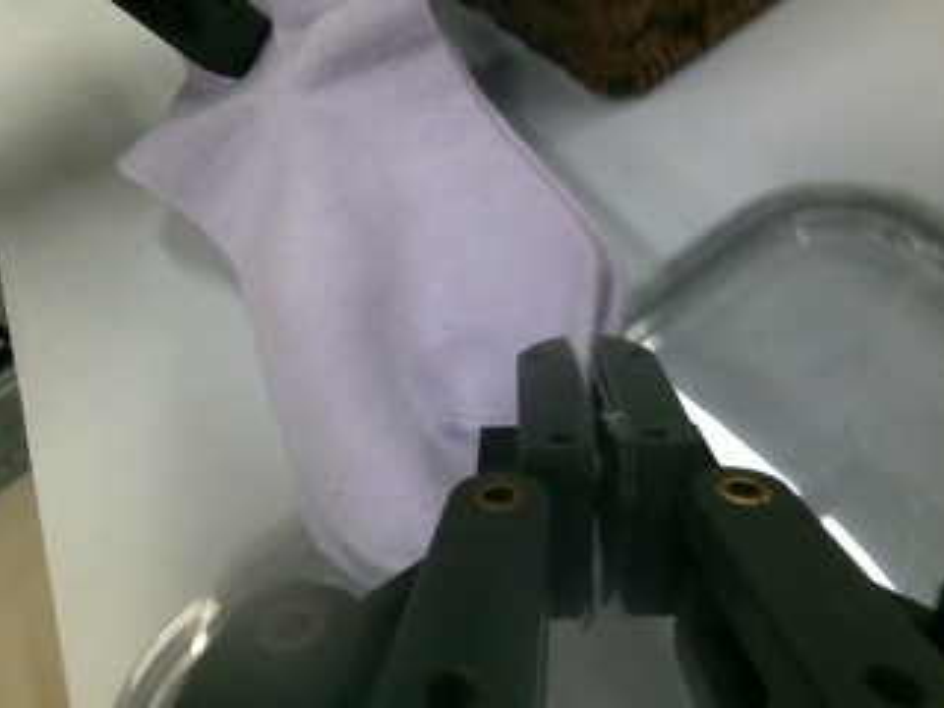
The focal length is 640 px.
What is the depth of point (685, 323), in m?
0.141
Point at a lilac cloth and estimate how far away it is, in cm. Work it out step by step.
Pixel: (408, 243)
Edge pixels: (256, 342), (519, 147)
Span in the image = √((519 - 256)² + (342 - 147)²) = 327 px
True span ≈ 7.9 cm
Distance = focal length · true span / span in the image = 640 · 7.9 / 327 = 15.5 cm
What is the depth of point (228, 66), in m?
0.181
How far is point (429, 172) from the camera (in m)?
0.163
